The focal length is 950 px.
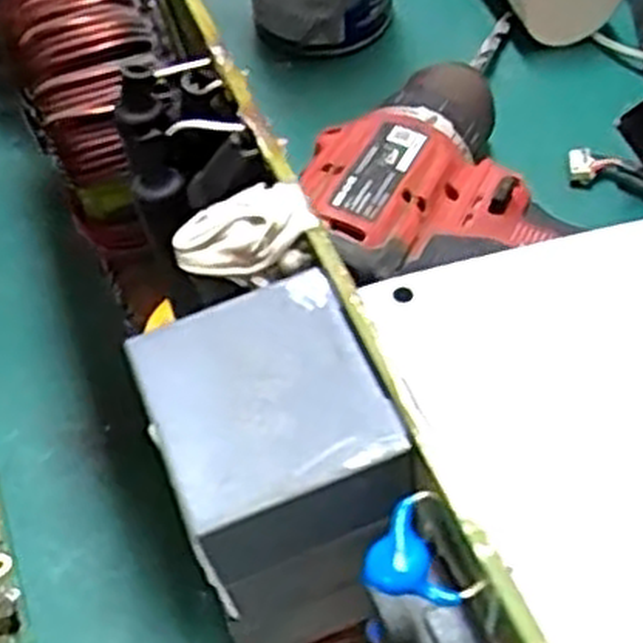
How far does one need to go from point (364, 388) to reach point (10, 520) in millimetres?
240

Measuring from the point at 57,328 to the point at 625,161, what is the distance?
0.741ft

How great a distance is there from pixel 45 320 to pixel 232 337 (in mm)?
266

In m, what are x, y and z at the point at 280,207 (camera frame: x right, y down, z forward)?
(-0.005, -0.013, 0.114)

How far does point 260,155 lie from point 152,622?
0.206m

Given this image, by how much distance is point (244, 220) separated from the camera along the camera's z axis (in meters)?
0.115

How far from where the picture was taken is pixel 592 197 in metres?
0.390

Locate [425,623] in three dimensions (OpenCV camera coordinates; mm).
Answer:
(11, 32, 99)

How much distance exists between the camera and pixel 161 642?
0.934 ft

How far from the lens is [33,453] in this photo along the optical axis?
0.326 m

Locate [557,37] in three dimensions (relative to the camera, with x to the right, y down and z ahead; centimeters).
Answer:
(10.6, -12.7, 43.3)

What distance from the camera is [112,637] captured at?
0.938ft

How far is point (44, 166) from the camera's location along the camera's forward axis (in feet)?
1.348

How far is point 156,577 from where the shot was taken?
0.297m

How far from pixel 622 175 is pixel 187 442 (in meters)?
0.316

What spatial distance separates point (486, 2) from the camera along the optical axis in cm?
45.9

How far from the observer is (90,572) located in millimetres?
299
